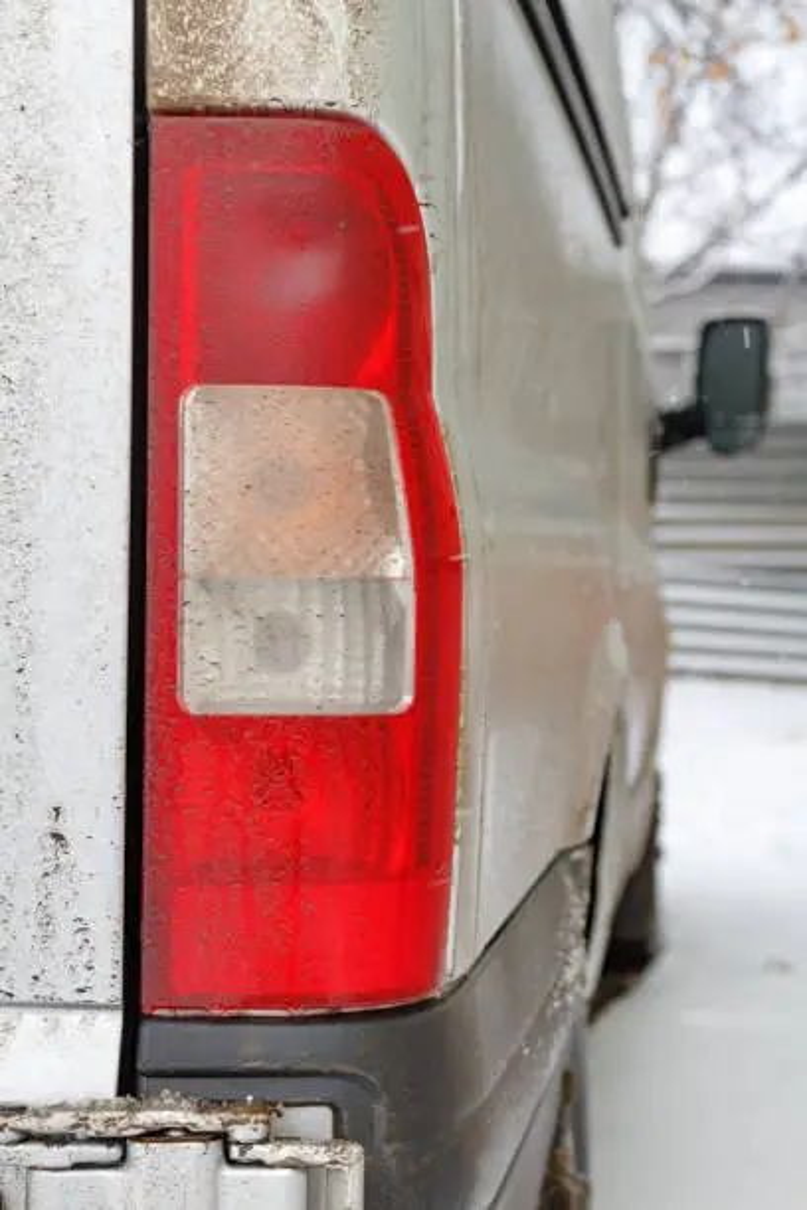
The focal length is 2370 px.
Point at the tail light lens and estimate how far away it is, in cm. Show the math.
Location: (293, 582)
Edges: (285, 123), (301, 1009)
Apparent span = √((301 - 285)² + (1009 - 123)²) = 886 px
Real span ≈ 49.1 cm
Distance = focal length · real span / apparent span = 2370 · 49.1 / 886 = 131.3 cm
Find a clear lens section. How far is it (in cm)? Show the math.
Location: (295, 554)
Edges: (279, 388), (307, 712)
Apparent span = √((307 - 279)² + (712 - 388)²) = 325 px
Real span ≈ 18.0 cm
Distance = focal length · real span / apparent span = 2370 · 18.0 / 325 = 131.3 cm
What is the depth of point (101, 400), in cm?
130.0
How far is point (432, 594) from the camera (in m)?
1.314
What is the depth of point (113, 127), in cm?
130.1
